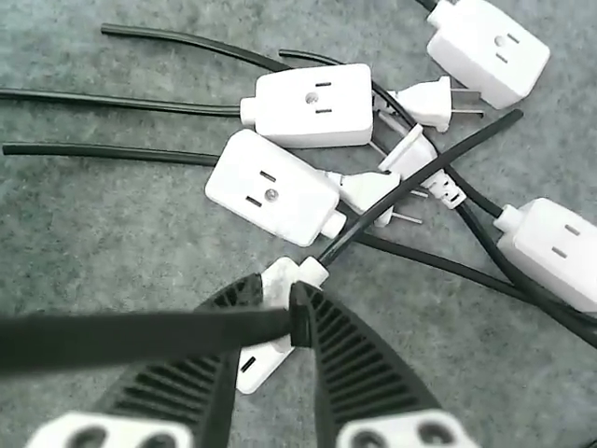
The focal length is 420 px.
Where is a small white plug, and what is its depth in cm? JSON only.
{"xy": [300, 272], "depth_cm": 16.1}
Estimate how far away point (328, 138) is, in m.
0.174
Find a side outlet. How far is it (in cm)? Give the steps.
Position in the image: (549, 243)
Edge pixels: (535, 280), (580, 215)
Size in the image = sqrt((580 - 535)^2 + (280 - 215)^2) = 79 px
Physical size: about 3.1 cm
Depth = focal length * physical size / size in the image = 420 * 3.1 / 79 = 16.5 cm
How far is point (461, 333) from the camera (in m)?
0.183
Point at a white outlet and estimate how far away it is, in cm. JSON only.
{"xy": [260, 363], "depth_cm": 16.2}
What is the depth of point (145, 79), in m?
0.190
